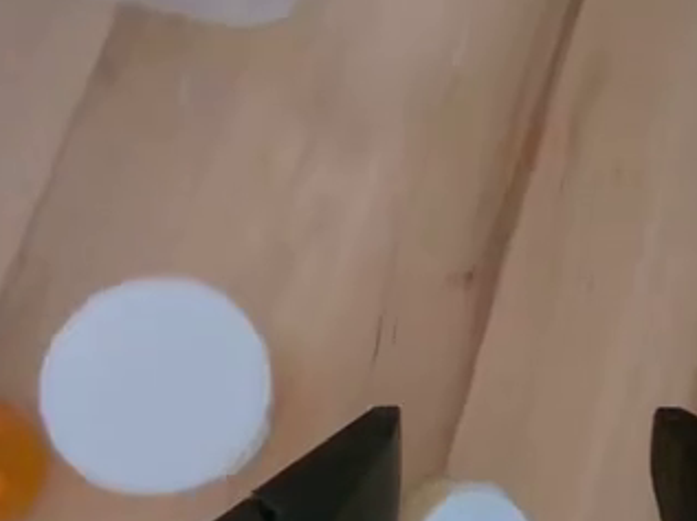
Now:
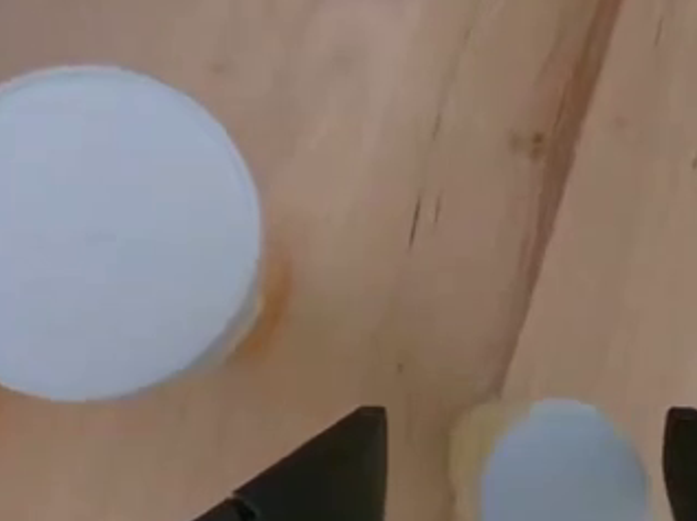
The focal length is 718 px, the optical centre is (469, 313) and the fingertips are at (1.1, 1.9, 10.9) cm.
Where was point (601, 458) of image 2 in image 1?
out of view
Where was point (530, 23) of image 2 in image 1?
[462, 188]
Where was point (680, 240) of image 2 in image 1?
[580, 352]
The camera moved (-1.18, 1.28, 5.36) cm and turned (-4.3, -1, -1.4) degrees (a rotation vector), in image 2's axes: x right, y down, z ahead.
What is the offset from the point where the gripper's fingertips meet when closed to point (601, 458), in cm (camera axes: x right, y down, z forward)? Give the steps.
Same point in image 1: out of view, so can't triangulate
Depth ≈ 10.5 cm
Right of the camera = (x - centre x) × depth / focal length = (601 - 469) × 10.5 / 718 = 1.9 cm
Down from the camera = (y - centre y) × depth / focal length = (458 - 313) × 10.5 / 718 = 2.1 cm
Offset = (right, down, depth) - fingertips = (1.9, 2.1, 10.5) - (1.1, 1.9, 10.9) = (0.8, 0.2, -0.4) cm
Between the fingers? yes
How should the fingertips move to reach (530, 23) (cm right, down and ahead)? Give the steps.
Same point in image 1: (462, 188)
Lens distortion: small
With the camera's turn undone = (462, 188) rotated by (4.3, 1, 1.4) degrees = (478, 132)
Parallax in y = 132 - 23 = 109 px
Pixels from centre = 132 - 313 = -181 px
Depth = (focal length × move down - pixels from centre × move ahead) / parallax = (718 × 1.28 - (-181) × 5.36) / 109 = (919.04 - (-970.16)) / 109 = 1889.2 / 109 = 17.3 cm
Right of the camera = (x - centre x) × depth / focal length = (530 - 469) × 17.3 / 718 = 1.5 cm
Down from the camera = (y - centre y) × depth / focal length = (23 - 313) × 17.3 / 718 = -7.0 cm
Offset = (right, down, depth) - fingertips = (1.5, -7.0, 17.3) - (1.1, 1.9, 10.9) = (0.4, -8.9, 6.4) cm
Between the fingers? no
